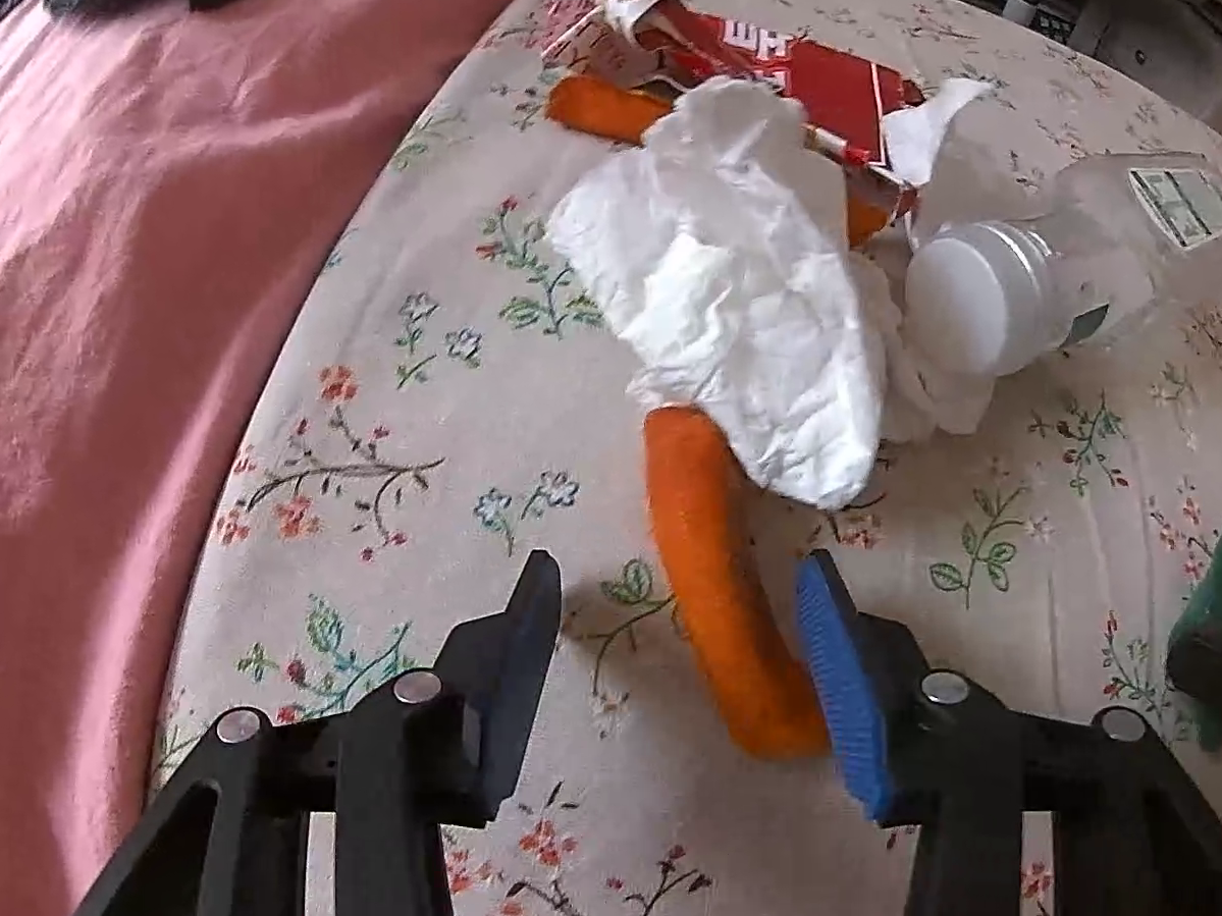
the floral sheet at (x=443, y=420) distance from lens: 0.14 m
the soft white tissue wad at (x=709, y=250) / the floral sheet at (x=443, y=420) distance: 0.08 m
the soft white tissue wad at (x=709, y=250) actual length: 0.08 m
viewer distance to the soft white tissue wad at (x=709, y=250): 0.11 m
